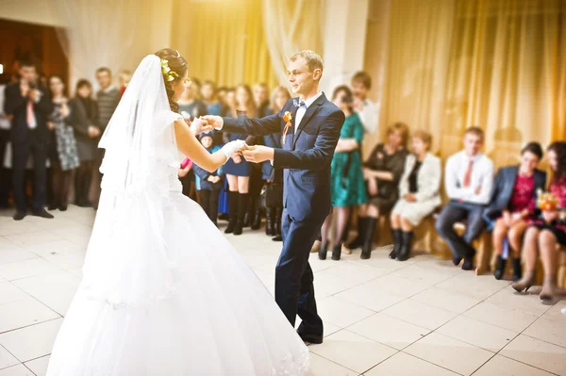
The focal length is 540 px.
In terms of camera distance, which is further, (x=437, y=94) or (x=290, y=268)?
(x=437, y=94)

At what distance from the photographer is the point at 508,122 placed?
452cm

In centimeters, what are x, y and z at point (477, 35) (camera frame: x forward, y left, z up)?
(463, -166, 130)

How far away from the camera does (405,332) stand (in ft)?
10.2

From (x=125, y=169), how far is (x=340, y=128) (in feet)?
3.33

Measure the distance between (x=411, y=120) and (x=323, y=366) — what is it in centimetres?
303

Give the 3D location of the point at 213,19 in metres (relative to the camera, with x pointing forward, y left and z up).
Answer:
(5.91, 0.75, 1.84)

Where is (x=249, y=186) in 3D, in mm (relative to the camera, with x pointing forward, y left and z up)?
(5184, 320, 18)

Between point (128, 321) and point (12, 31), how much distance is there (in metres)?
4.81

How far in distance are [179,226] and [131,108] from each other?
0.51 meters

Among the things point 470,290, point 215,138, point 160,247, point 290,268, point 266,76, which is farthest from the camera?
point 266,76

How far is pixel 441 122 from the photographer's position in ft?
16.0

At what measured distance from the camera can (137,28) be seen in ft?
20.4

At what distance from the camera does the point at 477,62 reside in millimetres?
4652

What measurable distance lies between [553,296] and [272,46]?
132 inches

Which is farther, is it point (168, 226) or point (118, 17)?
point (118, 17)

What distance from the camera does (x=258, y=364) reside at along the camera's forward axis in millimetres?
2256

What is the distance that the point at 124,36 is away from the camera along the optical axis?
618 cm

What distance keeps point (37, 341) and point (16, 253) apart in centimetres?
173

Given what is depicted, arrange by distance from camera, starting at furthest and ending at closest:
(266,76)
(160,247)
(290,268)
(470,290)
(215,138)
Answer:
1. (266,76)
2. (215,138)
3. (470,290)
4. (290,268)
5. (160,247)

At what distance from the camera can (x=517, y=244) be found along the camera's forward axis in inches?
164

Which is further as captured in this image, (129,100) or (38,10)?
(38,10)

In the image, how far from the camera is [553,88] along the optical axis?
14.1 feet
